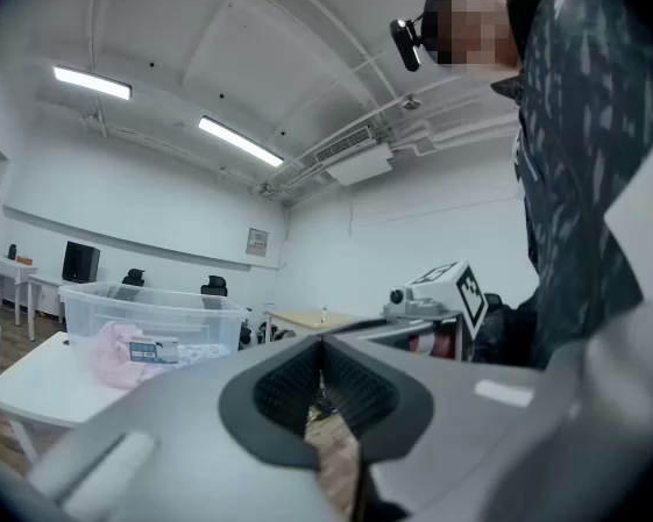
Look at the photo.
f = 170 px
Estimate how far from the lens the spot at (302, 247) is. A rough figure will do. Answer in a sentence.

Relative to the camera, the spot at (302, 247) sits at a depth of 3.5 meters.

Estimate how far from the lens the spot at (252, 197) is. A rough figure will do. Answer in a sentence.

Relative to the camera, the spot at (252, 197) sits at a depth of 3.4 meters.

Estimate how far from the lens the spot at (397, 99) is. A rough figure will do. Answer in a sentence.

Relative to the camera, the spot at (397, 99) sits at a depth of 1.3 meters.

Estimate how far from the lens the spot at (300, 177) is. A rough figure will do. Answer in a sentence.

Relative to the camera, the spot at (300, 177) sits at a depth of 3.0 meters.

